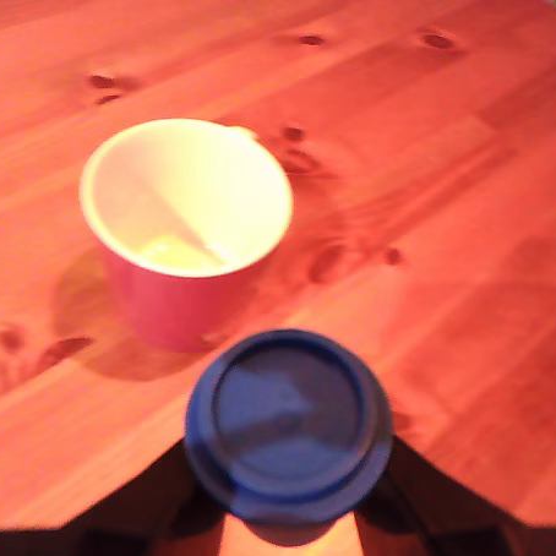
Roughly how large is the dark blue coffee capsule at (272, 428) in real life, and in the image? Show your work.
Physical span ~ 3.5 cm
Edge pixels: (185, 428), (391, 428)
Apparent span = 391 - 185 = 206 px
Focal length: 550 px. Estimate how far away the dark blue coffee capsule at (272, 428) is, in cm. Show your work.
Distance from the camera = focal length * physical span / apparent span = 550 * 3.5 / 206 = 9.3 cm
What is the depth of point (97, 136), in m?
0.34
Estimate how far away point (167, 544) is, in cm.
7.8
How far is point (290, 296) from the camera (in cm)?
29.9
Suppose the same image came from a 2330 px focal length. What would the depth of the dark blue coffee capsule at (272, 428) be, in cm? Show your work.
Distance from the camera = focal length * physical span / apparent span = 2330 * 3.5 / 206 = 39.6 cm
